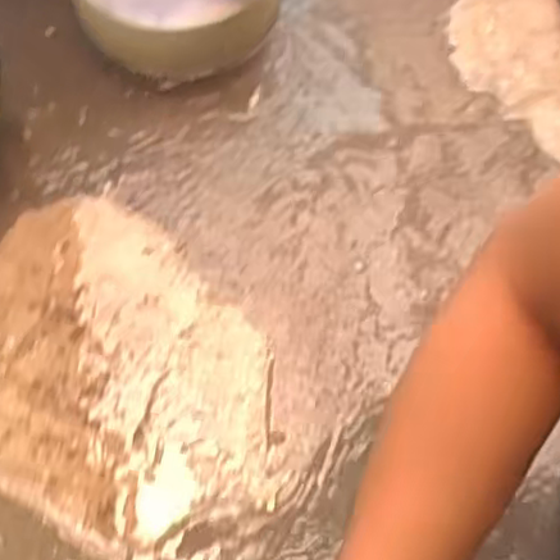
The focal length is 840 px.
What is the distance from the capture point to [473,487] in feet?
1.253

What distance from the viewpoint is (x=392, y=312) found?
0.571 m

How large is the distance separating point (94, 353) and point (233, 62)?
23.7cm

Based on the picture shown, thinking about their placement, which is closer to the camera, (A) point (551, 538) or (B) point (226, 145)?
(A) point (551, 538)

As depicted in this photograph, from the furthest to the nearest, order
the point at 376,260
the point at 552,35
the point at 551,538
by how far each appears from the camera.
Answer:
the point at 552,35, the point at 376,260, the point at 551,538

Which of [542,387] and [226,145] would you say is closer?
[542,387]

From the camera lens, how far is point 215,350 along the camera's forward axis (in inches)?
21.86

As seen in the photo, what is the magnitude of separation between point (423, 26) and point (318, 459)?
344 millimetres

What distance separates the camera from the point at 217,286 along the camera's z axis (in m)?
0.570

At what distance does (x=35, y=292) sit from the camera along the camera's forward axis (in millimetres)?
557

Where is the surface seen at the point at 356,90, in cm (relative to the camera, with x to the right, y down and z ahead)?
(5.8, -14.2, 63.0)

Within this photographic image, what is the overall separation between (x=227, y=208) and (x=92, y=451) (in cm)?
18.7

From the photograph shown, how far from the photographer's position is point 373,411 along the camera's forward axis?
552 millimetres

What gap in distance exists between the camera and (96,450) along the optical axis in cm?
53.1

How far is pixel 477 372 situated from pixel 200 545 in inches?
9.17

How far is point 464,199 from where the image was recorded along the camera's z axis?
1.970ft

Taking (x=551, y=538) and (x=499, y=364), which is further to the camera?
(x=551, y=538)

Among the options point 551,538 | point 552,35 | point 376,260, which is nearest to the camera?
point 551,538

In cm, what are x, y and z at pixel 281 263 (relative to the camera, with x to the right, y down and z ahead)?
(0.1, -1.2, 58.0)

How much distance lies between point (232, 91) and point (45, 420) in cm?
26.6

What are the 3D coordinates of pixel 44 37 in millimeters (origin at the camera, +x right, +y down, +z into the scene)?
(-179, -184, 614)

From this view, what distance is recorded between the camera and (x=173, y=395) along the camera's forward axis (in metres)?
0.546

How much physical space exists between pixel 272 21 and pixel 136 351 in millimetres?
278
